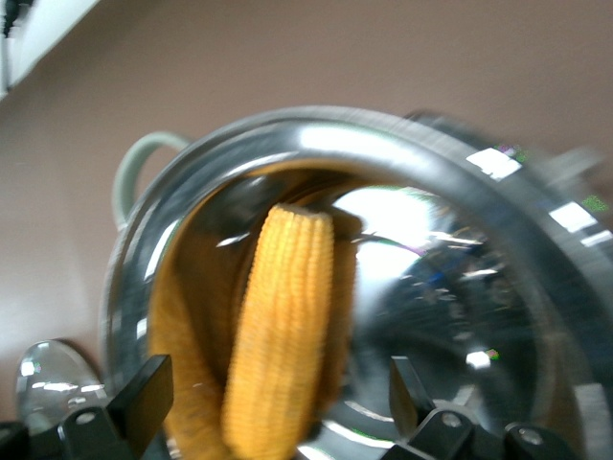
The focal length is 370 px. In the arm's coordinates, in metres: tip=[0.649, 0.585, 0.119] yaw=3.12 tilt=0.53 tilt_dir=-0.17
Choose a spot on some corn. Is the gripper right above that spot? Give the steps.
Corn: pixel (283, 327)
Spot straight below the gripper: (356, 319)
Error right in the image ≈ -0.019 m
Error up in the image ≈ 0.007 m, ignoring height (the point only appears below the landing spot because of the viewpoint)
Image right, in the arm's axes = (cos(yaw), sin(yaw)) = (cos(3.12), sin(3.12)) = (-1.000, 0.022)
Image up, in the arm's axes = (-sin(yaw), cos(yaw)) = (-0.022, -1.000)
Move = error right · image right + error up · image up = -0.019 · (-1.000, 0.022) + 0.007 · (-0.022, -1.000) = (0.019, -0.007) m
Target = tip + move = (0.649, 0.585) + (0.019, -0.007) = (0.668, 0.578) m
Distance to move = √(0.019² + (-0.007)²) = 0.02025 m
Lined up (within 0.02 m)? 0.02025 ≥ 0.02, so no
